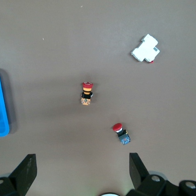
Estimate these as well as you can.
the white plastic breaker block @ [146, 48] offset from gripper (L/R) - 18.4 cm to the right
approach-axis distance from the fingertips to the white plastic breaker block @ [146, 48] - 35.9 cm
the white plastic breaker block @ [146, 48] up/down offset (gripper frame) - 17.8 cm up
